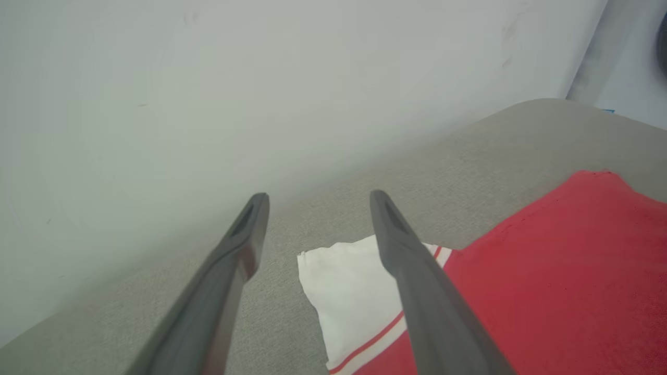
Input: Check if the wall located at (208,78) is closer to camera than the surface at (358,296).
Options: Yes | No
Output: No
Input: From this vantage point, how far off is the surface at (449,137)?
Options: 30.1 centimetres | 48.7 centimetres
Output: 48.7 centimetres
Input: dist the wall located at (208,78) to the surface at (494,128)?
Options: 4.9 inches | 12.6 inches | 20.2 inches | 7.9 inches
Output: 20.2 inches
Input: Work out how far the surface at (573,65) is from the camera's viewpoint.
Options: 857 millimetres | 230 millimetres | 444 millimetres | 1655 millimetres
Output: 857 millimetres
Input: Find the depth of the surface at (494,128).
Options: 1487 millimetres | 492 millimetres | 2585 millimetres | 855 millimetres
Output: 492 millimetres
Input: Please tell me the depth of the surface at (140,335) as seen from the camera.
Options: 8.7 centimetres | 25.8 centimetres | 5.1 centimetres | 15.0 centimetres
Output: 25.8 centimetres
